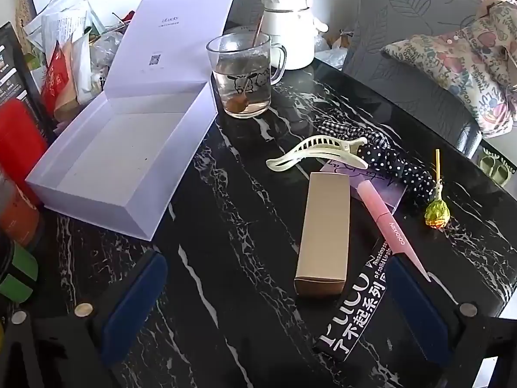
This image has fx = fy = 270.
Operator: I'm curious how wide the brown carton at <321, 270> is. No need to be exact.
Robot: Around 4 centimeters.
Operator: What is the direct line distance between the white box at <114, 168> and the brown carton at <321, 270>? No need to be exact.
Robot: Around 30 centimeters.
Operator: Which of these two is further from the camera: the brown carton at <321, 270>, the white box at <114, 168>?
Robot: The white box.
